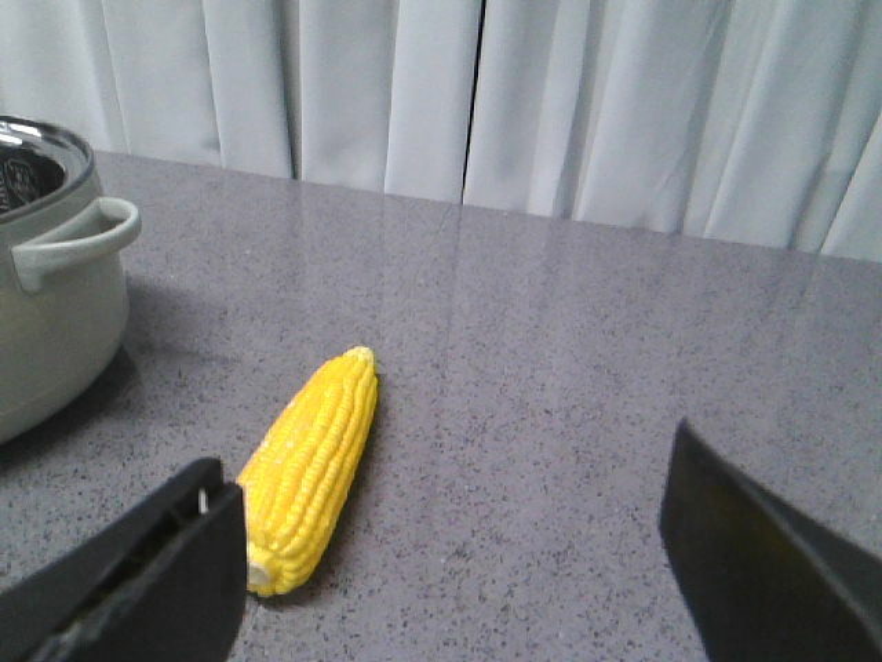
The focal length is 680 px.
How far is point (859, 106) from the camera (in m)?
0.649
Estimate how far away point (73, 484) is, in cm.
36.0
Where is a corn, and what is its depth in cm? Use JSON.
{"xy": [295, 482], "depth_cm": 31.2}
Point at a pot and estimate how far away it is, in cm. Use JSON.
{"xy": [65, 233], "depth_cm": 34.4}
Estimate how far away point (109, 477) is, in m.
0.366
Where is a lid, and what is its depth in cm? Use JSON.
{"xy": [47, 159], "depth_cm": 42.5}
